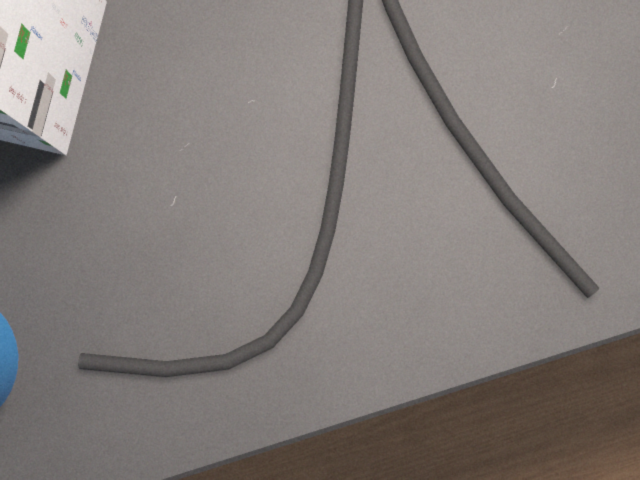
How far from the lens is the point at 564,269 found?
37.9 centimetres

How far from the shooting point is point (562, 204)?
1.266ft

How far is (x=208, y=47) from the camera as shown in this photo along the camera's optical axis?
1.285ft

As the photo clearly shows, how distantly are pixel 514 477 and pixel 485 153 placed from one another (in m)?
0.697

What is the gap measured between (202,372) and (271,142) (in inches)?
3.63

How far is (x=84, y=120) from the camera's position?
389mm

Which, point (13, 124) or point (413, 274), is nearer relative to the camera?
point (13, 124)

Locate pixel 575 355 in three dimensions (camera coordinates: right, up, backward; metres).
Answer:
(0.262, -0.118, -1.022)

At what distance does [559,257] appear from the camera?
37.8 cm

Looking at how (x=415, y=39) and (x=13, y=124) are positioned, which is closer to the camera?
(x=13, y=124)

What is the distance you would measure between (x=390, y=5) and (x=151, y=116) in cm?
10.2

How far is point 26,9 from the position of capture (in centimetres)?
30.9

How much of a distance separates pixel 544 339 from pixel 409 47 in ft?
0.405

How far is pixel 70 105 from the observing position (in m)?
0.377

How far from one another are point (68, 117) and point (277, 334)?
0.374 ft

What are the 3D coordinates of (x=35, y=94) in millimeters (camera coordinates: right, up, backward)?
(-96, 49, -336)

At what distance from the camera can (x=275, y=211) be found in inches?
15.18

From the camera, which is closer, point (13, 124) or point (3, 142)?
point (13, 124)

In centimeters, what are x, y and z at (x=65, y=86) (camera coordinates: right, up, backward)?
(-9.3, 5.6, -36.6)

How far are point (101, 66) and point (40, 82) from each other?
56 mm

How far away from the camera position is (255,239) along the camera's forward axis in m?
0.385
